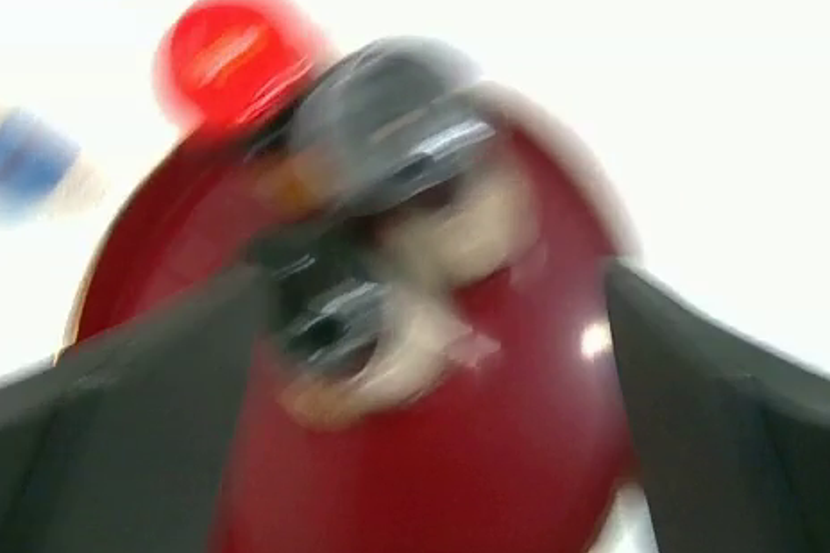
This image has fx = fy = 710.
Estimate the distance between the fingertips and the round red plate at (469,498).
It measures 0.211 m.
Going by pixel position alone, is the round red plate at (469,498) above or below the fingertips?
In the shot, the round red plate at (469,498) is below the fingertips.
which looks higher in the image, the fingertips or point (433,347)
In the image, the fingertips appear higher than point (433,347).
